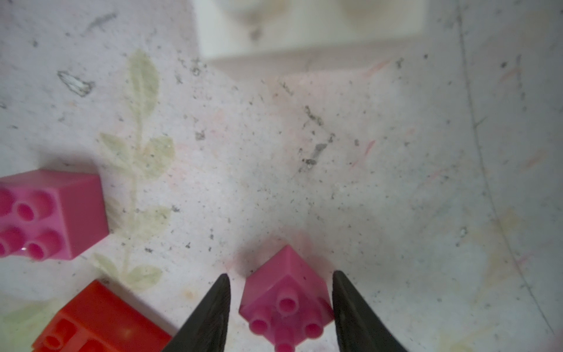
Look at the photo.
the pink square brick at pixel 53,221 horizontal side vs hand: Left.
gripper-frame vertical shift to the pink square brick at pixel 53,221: Up: 0.034 m.
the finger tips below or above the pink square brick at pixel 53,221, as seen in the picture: Below.
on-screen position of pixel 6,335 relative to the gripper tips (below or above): Below.
